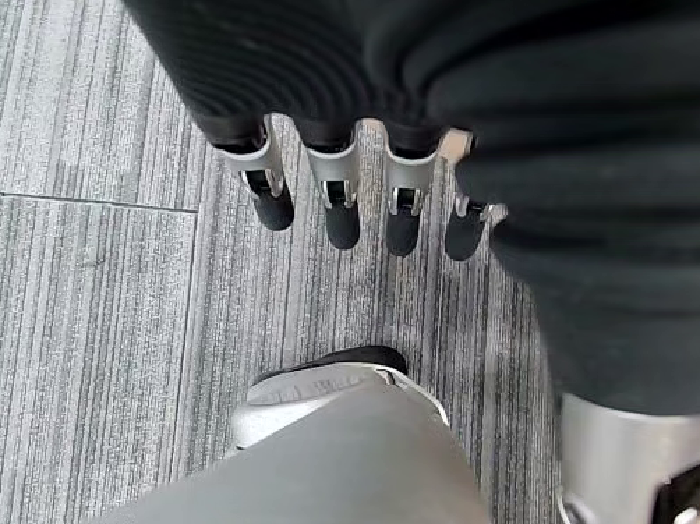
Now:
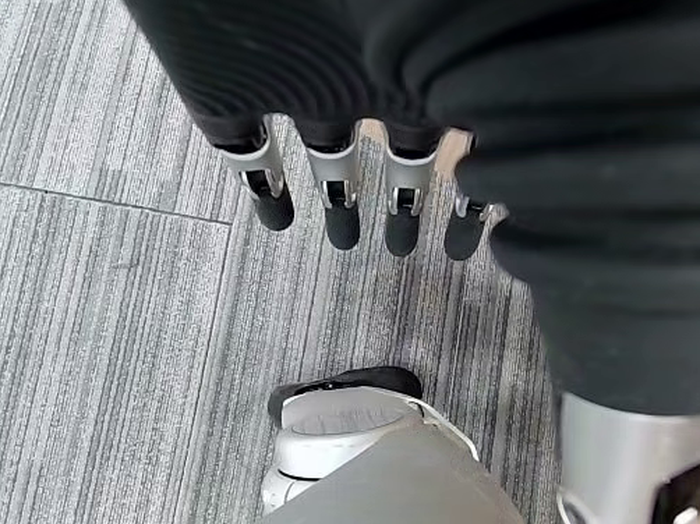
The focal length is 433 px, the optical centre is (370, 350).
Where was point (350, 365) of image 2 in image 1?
[332, 348]
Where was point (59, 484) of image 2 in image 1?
[45, 491]
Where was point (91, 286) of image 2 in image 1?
[58, 287]
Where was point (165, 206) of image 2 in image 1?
[126, 199]
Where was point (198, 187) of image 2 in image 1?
[159, 176]
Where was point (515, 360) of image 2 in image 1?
[499, 328]
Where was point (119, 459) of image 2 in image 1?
[104, 461]
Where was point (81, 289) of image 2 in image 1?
[48, 291]
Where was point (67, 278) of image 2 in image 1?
[33, 281]
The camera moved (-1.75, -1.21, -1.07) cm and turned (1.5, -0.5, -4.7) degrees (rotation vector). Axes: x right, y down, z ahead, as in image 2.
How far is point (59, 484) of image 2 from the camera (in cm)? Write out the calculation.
In image 1: (45, 491)
Lens distortion: small
Without the rotation = (45, 491) rotated by (-1.5, 0.5, 4.7) degrees = (37, 476)
Parallax in x = 37 − 59 = -22 px
Pixels from centre = 37 − 370 = -333 px
Depth = (focal length × move right − pixels from centre × move ahead) / parallax = (433 × (-1.75) − (-333) × (-1.07)) / (-22) = (-757.75 − 356.31) / (-22) = -1114.06 / (-22) = 50.6 cm
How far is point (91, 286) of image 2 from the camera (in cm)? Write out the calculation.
In image 1: (58, 287)
Lens distortion: small
Without the rotation = (58, 287) rotated by (-1.5, 0.5, 4.7) degrees = (71, 274)
Parallax in x = 71 − 91 = -20 px
Pixels from centre = 71 − 370 = -299 px
Depth = (focal length × move right − pixels from centre × move ahead) / parallax = (433 × (-1.75) − (-299) × (-1.07)) / (-20) = (-757.75 − 319.93) / (-20) = -1077.68 / (-20) = 53.9 cm
